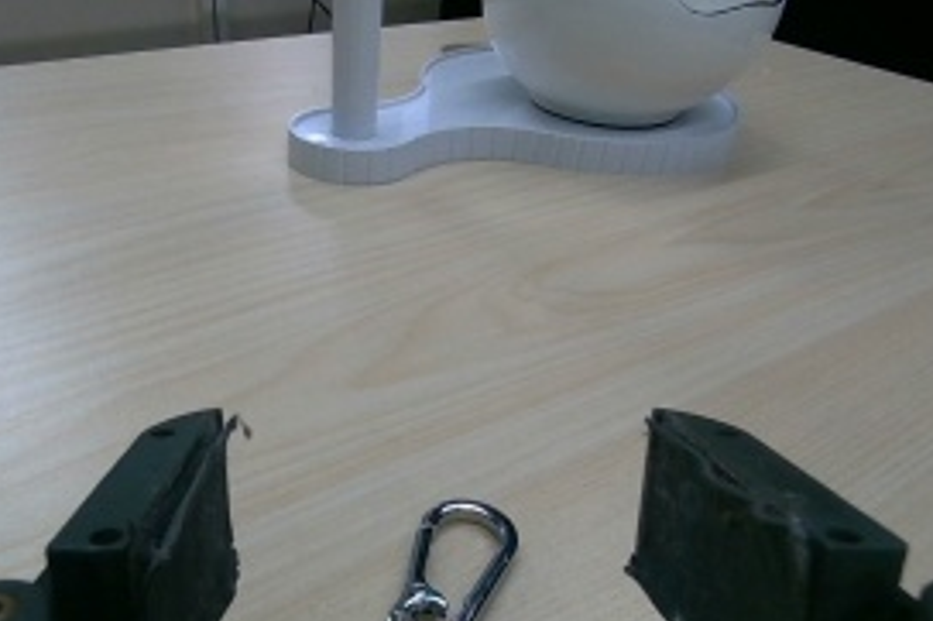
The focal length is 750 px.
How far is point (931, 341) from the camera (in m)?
0.239
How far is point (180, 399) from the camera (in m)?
0.193
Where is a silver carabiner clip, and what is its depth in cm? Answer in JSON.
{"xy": [420, 605], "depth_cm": 14.1}
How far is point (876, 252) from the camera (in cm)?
28.8
